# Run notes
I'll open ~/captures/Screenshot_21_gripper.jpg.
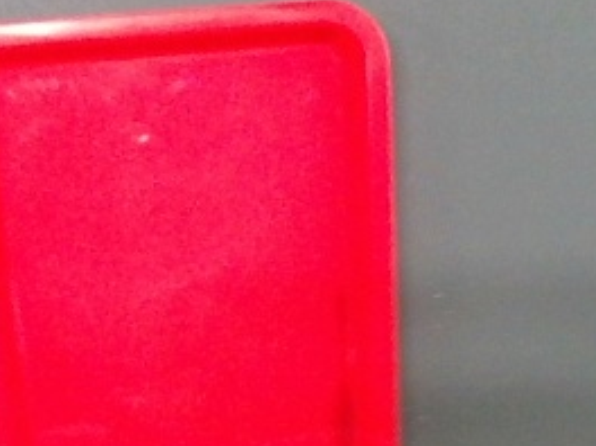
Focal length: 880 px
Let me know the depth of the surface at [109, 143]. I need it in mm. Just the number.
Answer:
542
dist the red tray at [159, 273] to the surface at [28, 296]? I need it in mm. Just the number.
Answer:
86
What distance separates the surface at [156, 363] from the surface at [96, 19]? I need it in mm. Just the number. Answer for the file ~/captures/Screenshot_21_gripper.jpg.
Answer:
221
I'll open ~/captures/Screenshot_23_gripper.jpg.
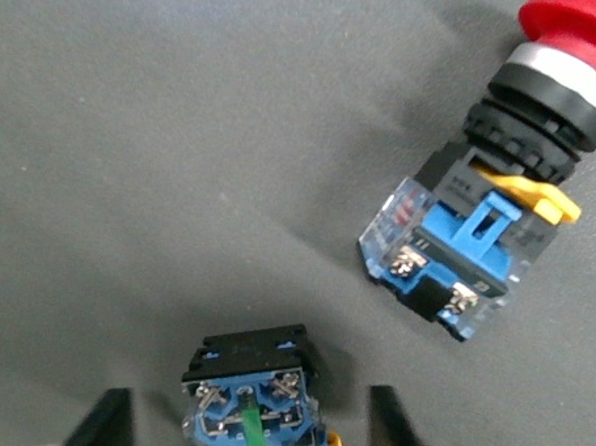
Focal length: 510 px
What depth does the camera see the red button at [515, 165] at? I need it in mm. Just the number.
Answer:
117
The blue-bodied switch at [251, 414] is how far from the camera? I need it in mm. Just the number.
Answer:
134
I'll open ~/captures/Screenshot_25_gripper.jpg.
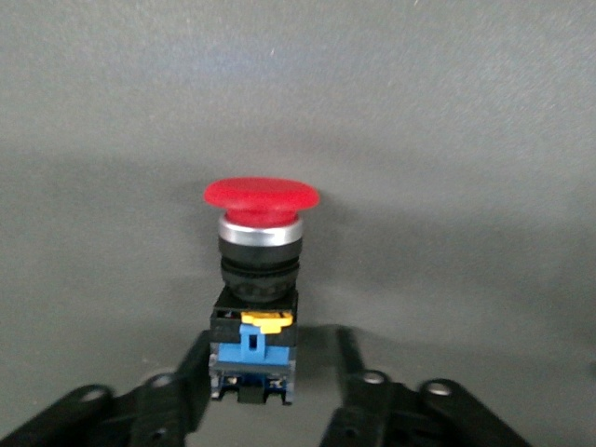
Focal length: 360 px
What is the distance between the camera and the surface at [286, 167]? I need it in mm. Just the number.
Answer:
141
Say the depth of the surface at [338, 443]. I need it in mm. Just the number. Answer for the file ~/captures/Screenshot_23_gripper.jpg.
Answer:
148
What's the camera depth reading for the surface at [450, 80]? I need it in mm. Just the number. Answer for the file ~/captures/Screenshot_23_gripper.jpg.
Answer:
142
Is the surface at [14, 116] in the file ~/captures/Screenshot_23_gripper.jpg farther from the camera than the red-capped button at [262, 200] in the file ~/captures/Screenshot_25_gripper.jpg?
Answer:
yes
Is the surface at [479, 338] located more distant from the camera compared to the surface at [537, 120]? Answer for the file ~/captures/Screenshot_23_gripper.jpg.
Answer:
yes
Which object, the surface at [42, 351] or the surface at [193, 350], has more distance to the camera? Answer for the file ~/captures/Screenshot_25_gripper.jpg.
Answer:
surface at [42, 351]
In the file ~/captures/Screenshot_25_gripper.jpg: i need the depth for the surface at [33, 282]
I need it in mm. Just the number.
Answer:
156
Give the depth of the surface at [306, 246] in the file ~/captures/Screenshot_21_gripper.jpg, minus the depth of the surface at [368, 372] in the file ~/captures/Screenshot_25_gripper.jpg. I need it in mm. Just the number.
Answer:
447
